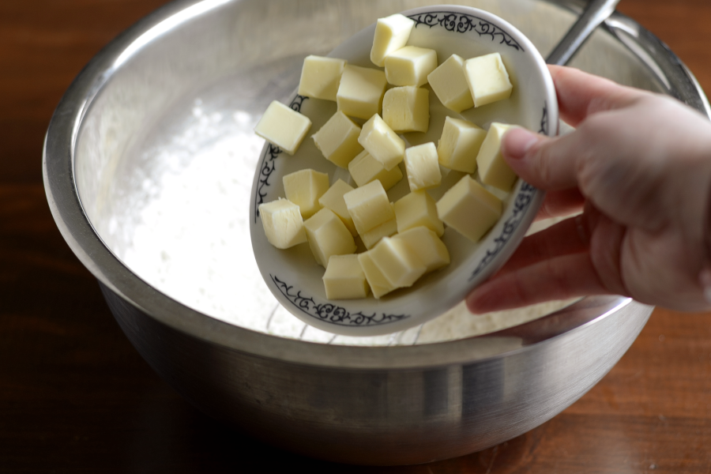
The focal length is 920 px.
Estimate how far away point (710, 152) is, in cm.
32.0
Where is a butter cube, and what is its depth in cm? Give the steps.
Location: (494, 159)
Edge pixels: (492, 123), (498, 188)
Apparent size = √((498 − 492)² + (188 − 123)²) = 65 px
Physical size ≈ 2.6 cm
Distance from the camera = focal length × physical size ÷ apparent size = 920 × 2.6 ÷ 65 = 36.8 cm
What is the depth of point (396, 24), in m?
0.421
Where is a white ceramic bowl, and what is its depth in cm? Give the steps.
Location: (463, 252)
Edge pixels: (311, 323), (517, 31)
Apparent size = √((517 − 311)² + (323 − 31)²) = 357 px
Physical size ≈ 15.7 cm
Distance from the camera = focal length × physical size ÷ apparent size = 920 × 15.7 ÷ 357 = 40.5 cm
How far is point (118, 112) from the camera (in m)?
0.501
